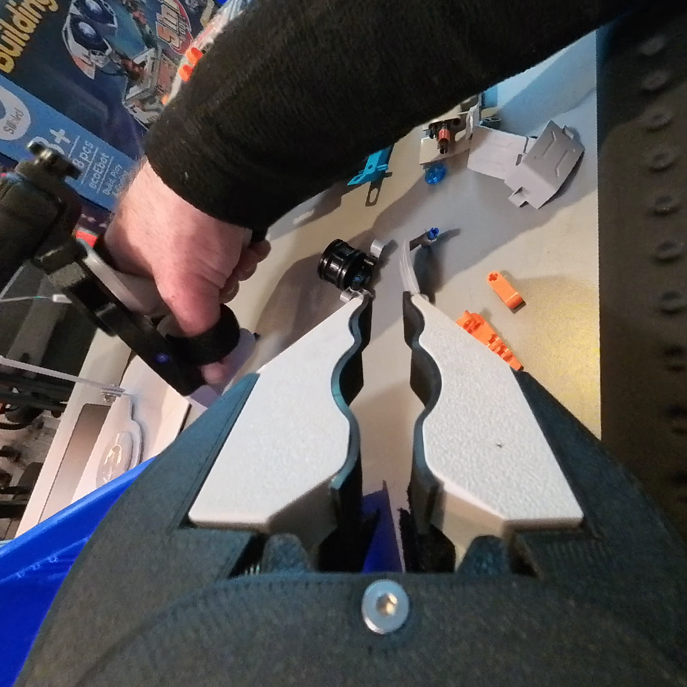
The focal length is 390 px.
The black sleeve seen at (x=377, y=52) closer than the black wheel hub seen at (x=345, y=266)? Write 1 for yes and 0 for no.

1

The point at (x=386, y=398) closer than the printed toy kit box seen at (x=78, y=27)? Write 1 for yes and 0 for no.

1

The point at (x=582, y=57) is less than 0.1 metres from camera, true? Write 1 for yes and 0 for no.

0

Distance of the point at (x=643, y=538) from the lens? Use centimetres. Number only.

6

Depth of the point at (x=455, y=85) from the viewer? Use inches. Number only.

7

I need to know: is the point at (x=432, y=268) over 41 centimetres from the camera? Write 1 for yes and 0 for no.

0

